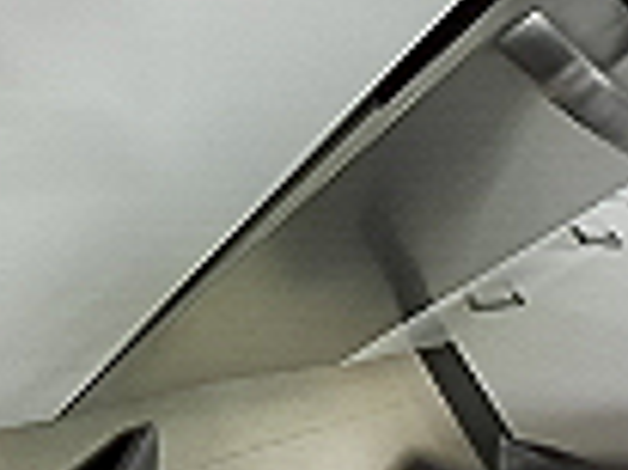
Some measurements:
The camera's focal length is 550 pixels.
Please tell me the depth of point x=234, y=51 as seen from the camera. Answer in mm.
About 303 millimetres
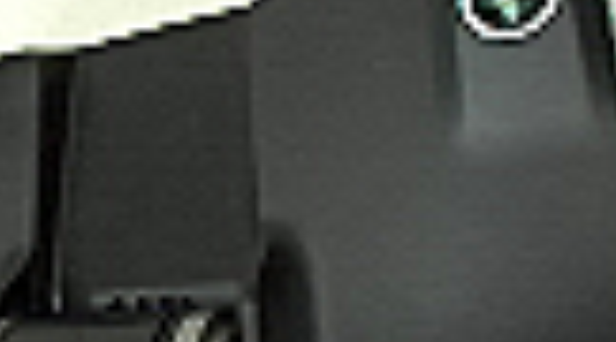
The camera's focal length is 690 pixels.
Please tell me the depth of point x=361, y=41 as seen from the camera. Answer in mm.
About 491 millimetres
